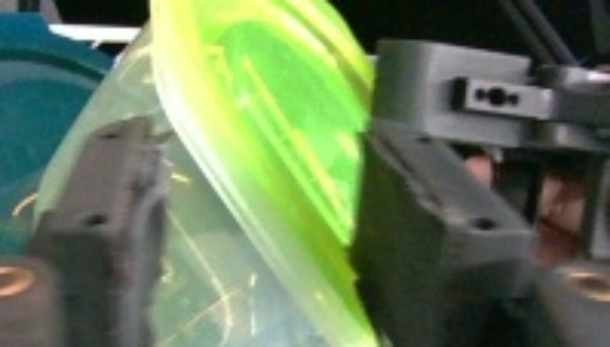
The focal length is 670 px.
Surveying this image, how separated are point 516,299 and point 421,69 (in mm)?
113

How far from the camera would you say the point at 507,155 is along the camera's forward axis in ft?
0.669

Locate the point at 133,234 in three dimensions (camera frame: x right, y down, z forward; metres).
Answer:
(-0.020, 0.007, 0.076)

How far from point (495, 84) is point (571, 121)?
0.074ft

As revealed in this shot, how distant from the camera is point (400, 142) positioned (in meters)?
0.100

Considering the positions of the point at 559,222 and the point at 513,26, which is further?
the point at 513,26

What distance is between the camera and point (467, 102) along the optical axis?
0.602 feet

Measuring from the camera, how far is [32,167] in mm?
145

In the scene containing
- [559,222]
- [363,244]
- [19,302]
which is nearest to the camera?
[19,302]

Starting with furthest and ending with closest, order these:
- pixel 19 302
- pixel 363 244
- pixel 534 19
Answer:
pixel 534 19, pixel 363 244, pixel 19 302

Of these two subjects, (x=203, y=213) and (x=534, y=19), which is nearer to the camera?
(x=203, y=213)

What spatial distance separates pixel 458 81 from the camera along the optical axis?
185 mm

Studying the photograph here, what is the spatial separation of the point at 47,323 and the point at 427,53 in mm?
142

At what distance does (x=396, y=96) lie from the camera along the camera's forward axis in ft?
0.614

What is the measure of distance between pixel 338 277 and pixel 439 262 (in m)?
0.033

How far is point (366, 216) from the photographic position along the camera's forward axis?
103 mm

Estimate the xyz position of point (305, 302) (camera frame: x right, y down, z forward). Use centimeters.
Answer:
(0.0, 2.0, 10.7)

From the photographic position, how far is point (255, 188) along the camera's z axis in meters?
0.100

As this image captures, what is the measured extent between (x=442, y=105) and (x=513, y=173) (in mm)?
39

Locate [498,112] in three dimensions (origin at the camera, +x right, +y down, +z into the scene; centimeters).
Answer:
(5.0, -1.6, 18.7)

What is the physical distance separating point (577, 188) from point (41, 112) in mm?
158

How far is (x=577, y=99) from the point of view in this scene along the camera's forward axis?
0.619ft

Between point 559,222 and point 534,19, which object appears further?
point 534,19
